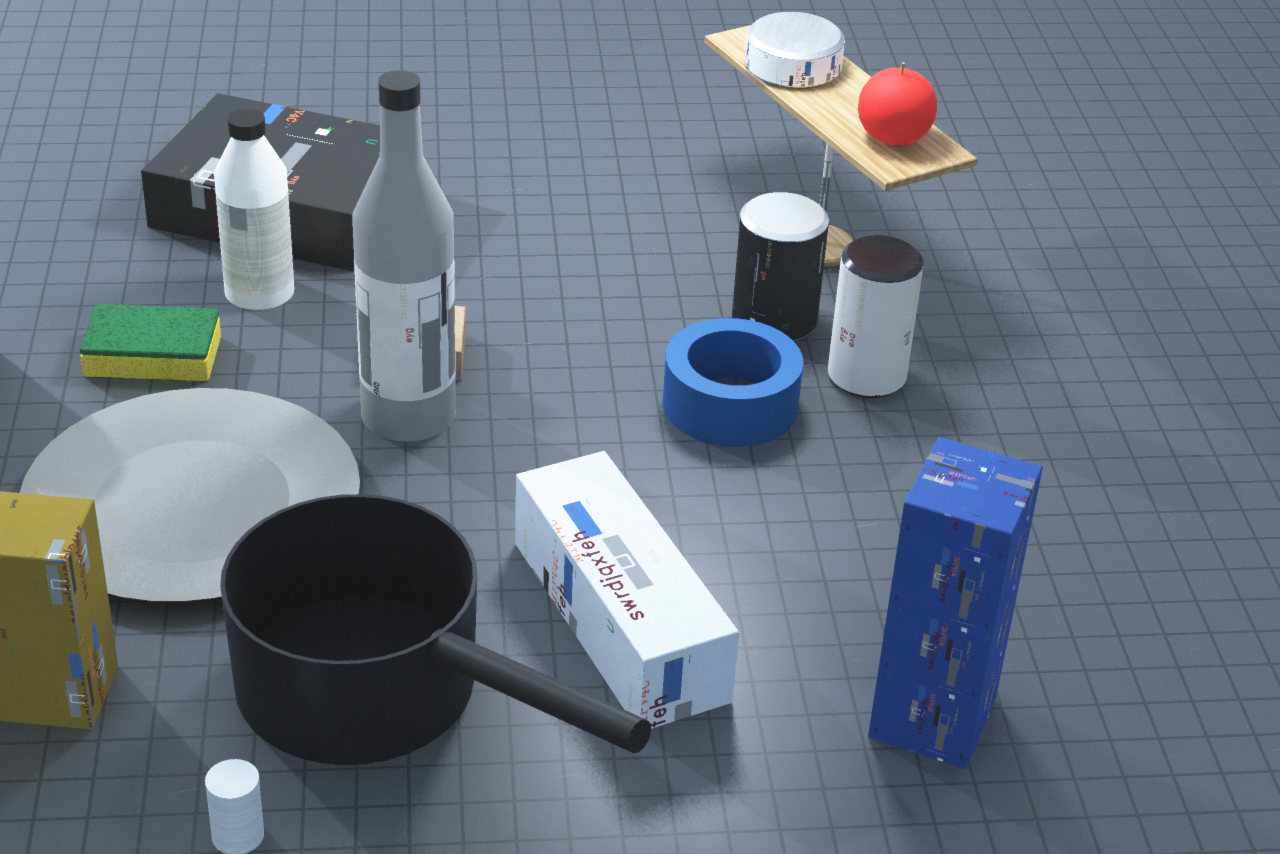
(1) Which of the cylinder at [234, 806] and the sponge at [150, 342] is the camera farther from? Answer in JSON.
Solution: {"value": "sponge"}
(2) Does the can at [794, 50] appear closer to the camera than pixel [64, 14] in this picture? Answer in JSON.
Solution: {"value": true}
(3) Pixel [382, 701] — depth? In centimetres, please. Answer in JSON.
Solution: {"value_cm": 139}
